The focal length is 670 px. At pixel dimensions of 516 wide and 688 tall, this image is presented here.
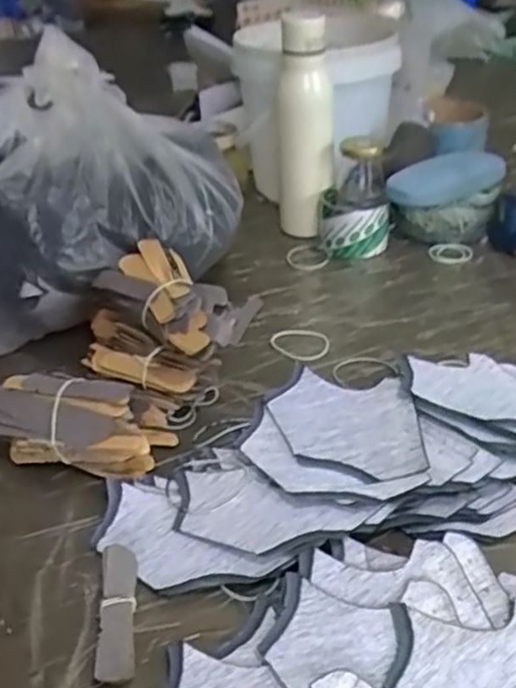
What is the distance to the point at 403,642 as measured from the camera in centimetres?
36.2

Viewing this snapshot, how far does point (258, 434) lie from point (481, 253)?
0.409 meters

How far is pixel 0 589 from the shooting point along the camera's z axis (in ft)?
1.408

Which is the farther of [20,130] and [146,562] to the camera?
[20,130]

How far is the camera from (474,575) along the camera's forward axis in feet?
1.301

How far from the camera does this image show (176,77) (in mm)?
1459

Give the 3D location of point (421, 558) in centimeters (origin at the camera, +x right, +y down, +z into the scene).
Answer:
(9.9, 13.0, 40.0)

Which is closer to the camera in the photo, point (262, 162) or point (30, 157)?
point (30, 157)

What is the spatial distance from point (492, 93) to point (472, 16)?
177mm

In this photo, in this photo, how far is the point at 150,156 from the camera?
0.647 m

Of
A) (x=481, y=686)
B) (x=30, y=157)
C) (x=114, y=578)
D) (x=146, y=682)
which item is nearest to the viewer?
(x=481, y=686)

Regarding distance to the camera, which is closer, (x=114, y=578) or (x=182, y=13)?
(x=114, y=578)

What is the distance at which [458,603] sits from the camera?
1.241ft

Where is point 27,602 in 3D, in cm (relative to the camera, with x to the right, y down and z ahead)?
(-14.2, 16.0, 42.0)

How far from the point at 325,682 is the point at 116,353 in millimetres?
323

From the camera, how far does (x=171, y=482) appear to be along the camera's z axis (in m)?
0.487

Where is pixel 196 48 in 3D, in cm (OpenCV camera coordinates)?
(-9.1, -44.2, 103.1)

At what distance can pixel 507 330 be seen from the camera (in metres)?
0.640

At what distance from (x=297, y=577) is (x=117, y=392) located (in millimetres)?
183

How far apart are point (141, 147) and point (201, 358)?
22.7 centimetres

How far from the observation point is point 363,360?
0.617 m

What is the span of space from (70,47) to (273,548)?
525 mm

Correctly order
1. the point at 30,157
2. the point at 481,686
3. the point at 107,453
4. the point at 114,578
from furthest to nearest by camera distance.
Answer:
the point at 30,157
the point at 107,453
the point at 114,578
the point at 481,686
